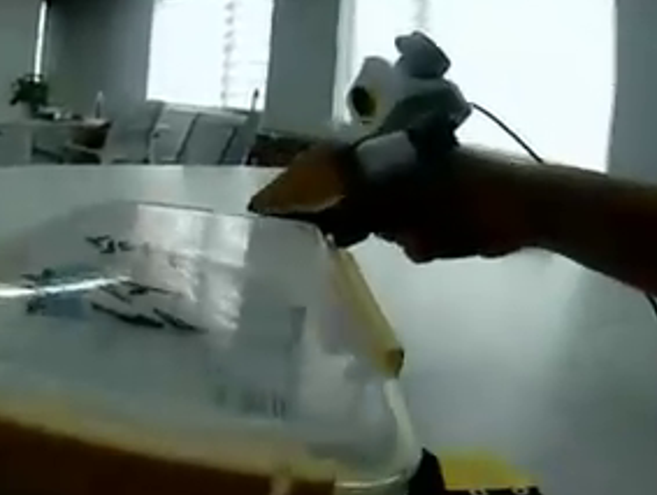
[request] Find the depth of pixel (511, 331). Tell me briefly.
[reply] Pixel (511, 331) has a depth from the camera of 1.5 ft.
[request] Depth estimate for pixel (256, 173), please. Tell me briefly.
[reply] From where the picture was taken, pixel (256, 173) is about 4.2 ft away.
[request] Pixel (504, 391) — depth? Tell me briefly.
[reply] Pixel (504, 391) lies at roughly 1.1 ft from the camera.
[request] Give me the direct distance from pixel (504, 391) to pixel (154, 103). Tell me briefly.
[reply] The vector from pixel (504, 391) to pixel (154, 103) has a length of 10.4 ft.
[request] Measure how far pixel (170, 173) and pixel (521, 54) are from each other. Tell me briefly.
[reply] Taking depth into account, pixel (170, 173) and pixel (521, 54) are 6.8 ft apart.
